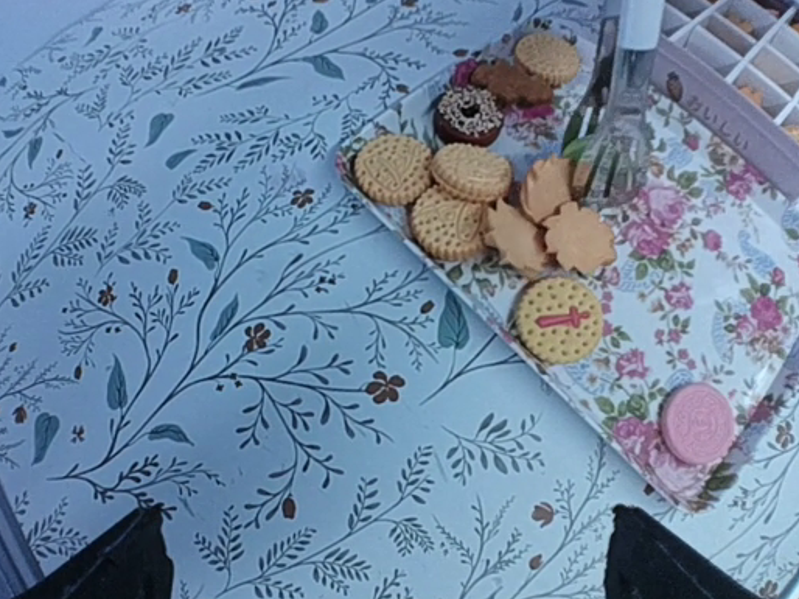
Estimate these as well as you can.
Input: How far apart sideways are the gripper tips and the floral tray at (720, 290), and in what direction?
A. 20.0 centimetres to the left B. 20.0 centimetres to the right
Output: B
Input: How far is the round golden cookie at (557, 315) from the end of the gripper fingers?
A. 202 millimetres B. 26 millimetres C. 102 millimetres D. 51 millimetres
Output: A
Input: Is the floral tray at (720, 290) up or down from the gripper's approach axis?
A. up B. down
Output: B
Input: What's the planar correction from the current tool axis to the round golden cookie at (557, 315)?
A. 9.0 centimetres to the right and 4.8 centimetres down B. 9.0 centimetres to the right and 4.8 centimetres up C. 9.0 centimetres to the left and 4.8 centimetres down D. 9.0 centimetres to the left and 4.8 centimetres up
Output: A
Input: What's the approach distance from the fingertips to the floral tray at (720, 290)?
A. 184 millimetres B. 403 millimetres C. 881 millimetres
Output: A
